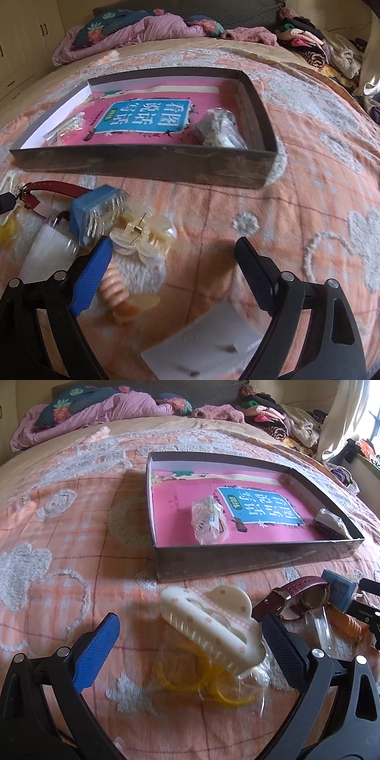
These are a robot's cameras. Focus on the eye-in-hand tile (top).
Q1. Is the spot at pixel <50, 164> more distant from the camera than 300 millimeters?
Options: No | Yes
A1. No

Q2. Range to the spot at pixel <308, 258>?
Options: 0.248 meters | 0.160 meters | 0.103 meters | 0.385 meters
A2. 0.103 meters

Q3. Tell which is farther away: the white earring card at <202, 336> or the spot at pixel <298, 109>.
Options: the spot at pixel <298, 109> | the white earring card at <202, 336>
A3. the spot at pixel <298, 109>

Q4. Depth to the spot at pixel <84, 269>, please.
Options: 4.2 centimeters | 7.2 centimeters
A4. 7.2 centimeters

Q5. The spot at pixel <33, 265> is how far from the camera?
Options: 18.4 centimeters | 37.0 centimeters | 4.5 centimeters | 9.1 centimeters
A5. 9.1 centimeters

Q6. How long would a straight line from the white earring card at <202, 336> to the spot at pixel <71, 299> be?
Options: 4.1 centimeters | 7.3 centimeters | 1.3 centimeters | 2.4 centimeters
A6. 7.3 centimeters

